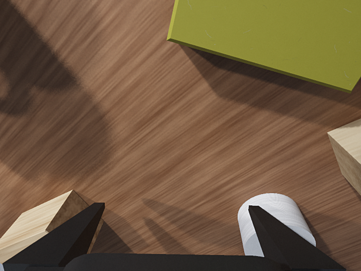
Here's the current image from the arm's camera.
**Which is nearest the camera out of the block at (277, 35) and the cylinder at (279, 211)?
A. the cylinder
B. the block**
B. the block

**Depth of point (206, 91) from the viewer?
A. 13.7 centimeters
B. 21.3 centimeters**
A. 13.7 centimeters

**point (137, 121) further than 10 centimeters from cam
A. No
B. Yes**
B. Yes

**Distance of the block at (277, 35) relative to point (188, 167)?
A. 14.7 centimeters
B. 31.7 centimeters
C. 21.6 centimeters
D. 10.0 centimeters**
D. 10.0 centimeters

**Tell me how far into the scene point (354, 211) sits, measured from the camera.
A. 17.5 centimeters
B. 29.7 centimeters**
A. 17.5 centimeters

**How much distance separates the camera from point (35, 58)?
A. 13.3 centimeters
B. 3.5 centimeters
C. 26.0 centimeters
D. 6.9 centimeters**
A. 13.3 centimeters

